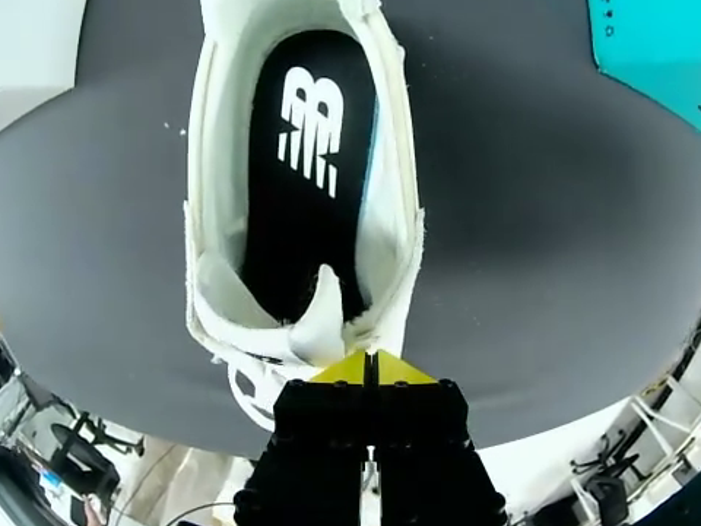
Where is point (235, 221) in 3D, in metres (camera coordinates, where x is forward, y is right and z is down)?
(0.140, -0.055, -0.019)

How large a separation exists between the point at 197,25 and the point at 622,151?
32.7 cm

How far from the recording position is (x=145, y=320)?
0.221 metres

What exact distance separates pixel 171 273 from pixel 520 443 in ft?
7.385

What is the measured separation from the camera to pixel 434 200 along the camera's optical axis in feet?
0.603

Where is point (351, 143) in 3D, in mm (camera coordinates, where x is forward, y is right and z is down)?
(132, 0, -53)

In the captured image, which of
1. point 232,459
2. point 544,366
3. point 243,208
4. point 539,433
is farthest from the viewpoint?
point 232,459

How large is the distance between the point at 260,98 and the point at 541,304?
246 millimetres

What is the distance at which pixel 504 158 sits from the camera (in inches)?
6.78

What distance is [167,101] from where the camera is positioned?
0.155 m

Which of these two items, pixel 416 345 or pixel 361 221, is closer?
pixel 361 221

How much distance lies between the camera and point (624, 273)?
0.691 ft

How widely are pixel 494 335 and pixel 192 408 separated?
29.8 cm

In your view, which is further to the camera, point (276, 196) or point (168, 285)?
point (168, 285)

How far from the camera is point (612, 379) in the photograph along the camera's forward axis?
10.91 inches

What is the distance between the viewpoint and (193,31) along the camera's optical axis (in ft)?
0.447

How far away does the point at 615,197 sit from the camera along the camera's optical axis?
181 mm

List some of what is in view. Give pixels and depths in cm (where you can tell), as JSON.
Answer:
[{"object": "black insole", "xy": [305, 176], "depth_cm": 14.1}, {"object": "teal box", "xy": [691, 27]}]
